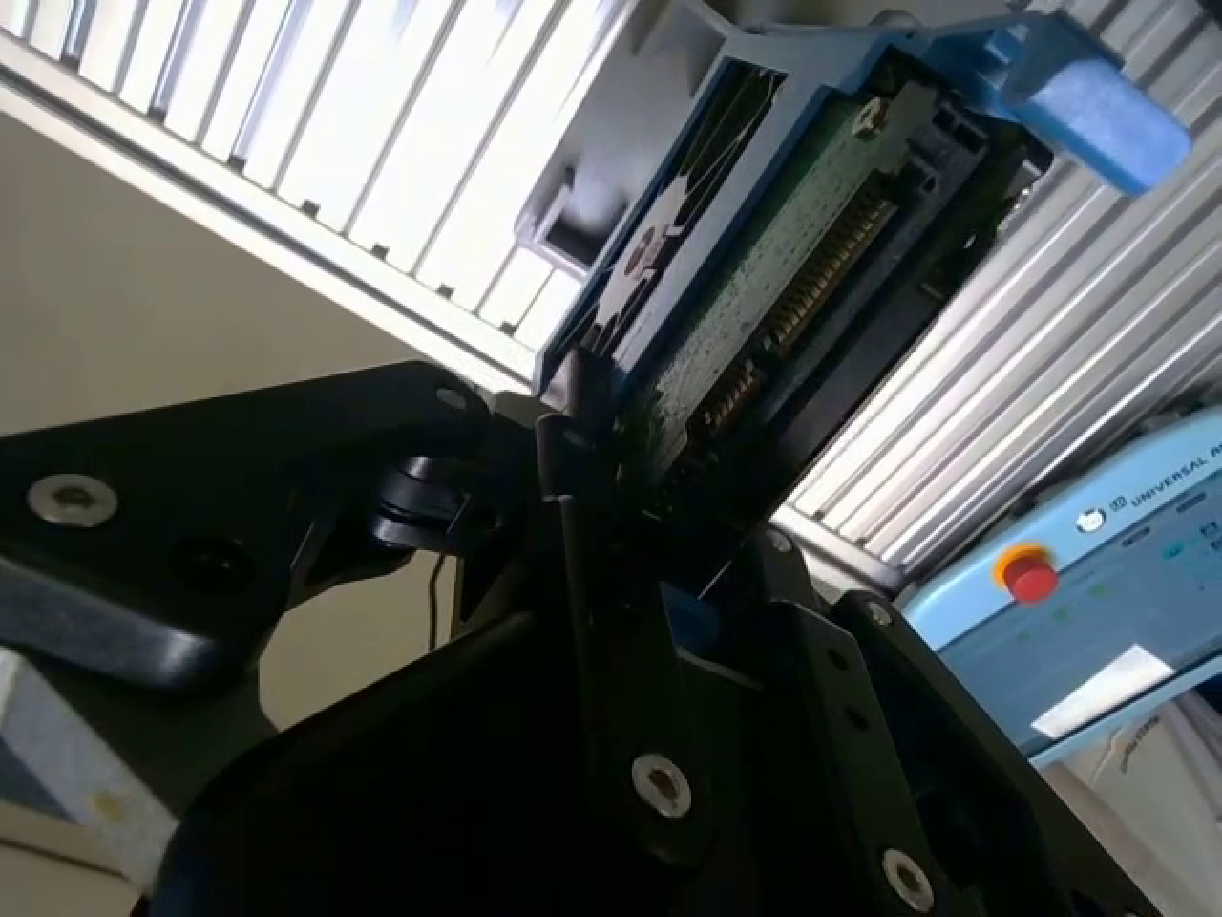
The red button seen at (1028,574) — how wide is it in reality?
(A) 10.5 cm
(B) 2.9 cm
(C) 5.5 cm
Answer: (B) 2.9 cm
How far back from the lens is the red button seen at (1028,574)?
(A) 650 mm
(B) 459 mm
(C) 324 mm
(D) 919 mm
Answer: (B) 459 mm
